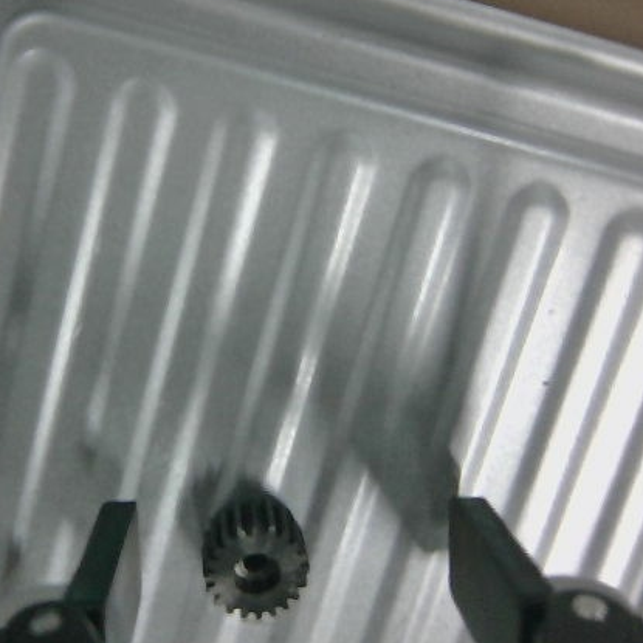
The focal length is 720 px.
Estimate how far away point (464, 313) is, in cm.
14.5
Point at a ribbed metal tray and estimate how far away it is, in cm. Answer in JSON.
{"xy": [206, 209], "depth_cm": 14.3}
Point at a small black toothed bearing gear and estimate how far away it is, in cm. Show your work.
Pixel: (254, 555)
Endpoints: (238, 500), (268, 612)
Size in pixels = √((268 − 238)² + (612 − 500)²) = 116 px
True size ≈ 2.2 cm
Depth = focal length × true size / size in pixels = 720 × 2.2 / 116 = 13.7 cm
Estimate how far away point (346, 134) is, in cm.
14.0
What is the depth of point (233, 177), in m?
0.142
